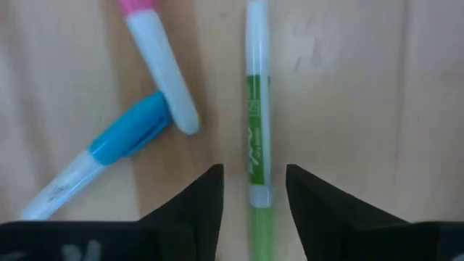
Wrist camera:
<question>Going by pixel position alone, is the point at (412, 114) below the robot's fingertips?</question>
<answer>no</answer>
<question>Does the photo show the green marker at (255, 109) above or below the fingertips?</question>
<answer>above</answer>
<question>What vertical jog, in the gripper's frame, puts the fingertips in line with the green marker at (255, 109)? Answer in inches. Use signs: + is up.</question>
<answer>1.1</answer>
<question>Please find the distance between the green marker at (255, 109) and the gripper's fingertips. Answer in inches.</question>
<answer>1.1</answer>
